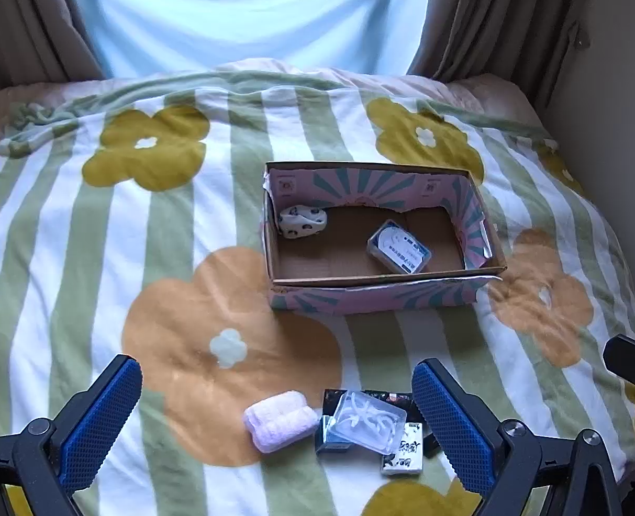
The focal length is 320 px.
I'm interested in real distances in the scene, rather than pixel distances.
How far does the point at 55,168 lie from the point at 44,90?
38.9 centimetres

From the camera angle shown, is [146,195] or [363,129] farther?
[363,129]

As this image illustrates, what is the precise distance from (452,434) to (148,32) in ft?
3.65

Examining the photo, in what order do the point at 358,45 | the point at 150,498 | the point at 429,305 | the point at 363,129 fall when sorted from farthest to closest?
the point at 358,45, the point at 363,129, the point at 429,305, the point at 150,498

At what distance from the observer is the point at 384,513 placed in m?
0.26

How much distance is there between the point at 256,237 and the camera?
47.5 centimetres

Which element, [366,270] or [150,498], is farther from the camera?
[366,270]

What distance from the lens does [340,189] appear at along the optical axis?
47.1 cm

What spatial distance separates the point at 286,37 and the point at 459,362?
1.01 meters

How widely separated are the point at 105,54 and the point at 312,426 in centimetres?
112.2

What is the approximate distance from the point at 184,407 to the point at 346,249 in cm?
31.3

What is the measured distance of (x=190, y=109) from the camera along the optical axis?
58.0cm

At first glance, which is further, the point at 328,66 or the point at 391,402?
the point at 328,66

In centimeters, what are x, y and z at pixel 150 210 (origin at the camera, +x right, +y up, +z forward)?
(-25.6, 7.7, 44.9)

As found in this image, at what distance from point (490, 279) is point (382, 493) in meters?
0.30

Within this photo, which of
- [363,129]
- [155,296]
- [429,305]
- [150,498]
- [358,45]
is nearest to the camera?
[150,498]

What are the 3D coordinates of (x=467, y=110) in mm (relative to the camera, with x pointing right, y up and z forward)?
(433, 413, 773)

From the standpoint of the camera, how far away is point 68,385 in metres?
0.29

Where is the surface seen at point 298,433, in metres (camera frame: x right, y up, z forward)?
(-0.016, -0.183, 0.303)

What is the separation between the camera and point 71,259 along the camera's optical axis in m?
0.38

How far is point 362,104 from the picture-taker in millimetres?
659

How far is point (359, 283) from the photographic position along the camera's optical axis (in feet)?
1.20

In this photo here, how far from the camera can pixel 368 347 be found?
0.41 metres
